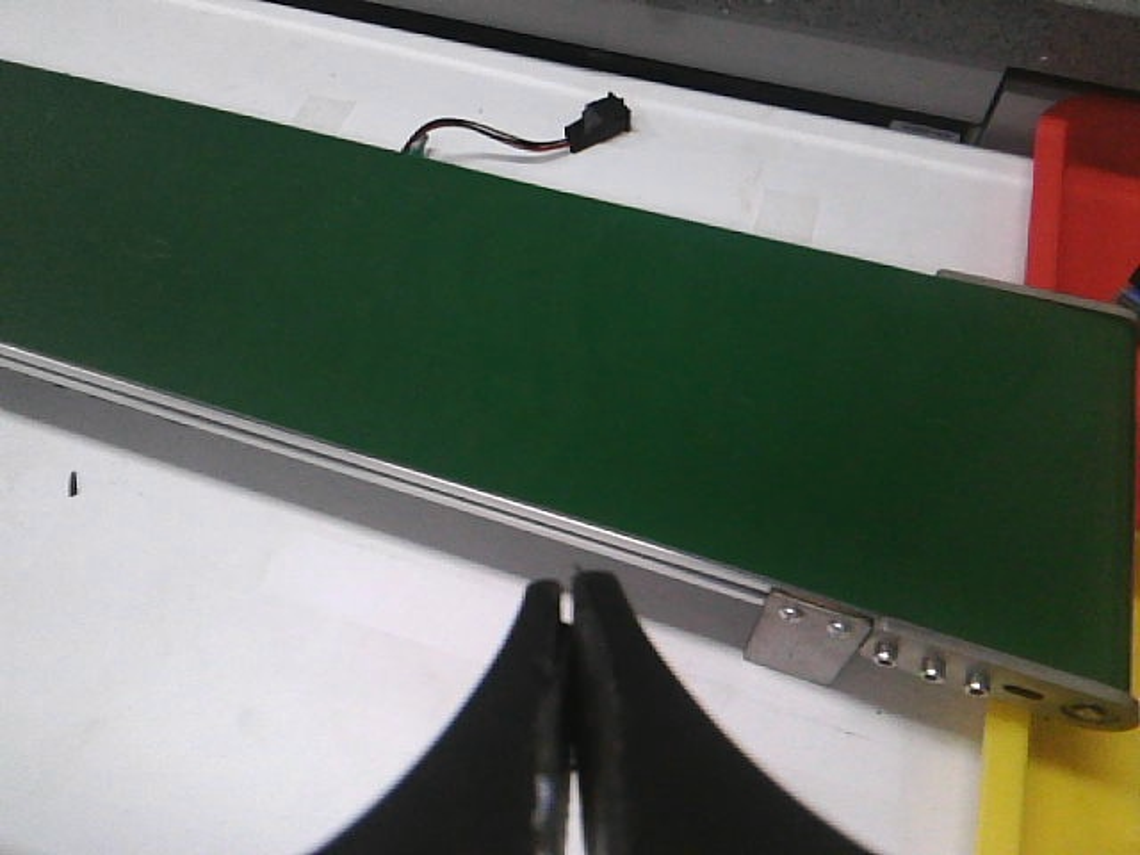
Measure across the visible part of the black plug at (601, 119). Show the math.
True size ≈ 3.8 cm
Edge pixels: (566, 135), (626, 108)
Size in pixels = √((626 - 566)² + (135 - 108)²) = 66 px
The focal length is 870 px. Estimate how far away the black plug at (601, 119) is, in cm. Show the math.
Depth = focal length × true size / size in pixels = 870 × 3.8 / 66 = 50.1 cm
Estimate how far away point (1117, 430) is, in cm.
31.6
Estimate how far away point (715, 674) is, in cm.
34.1
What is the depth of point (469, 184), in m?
0.391
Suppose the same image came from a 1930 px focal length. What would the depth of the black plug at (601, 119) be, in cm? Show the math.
Depth = focal length × true size / size in pixels = 1930 × 3.8 / 66 = 111.1 cm
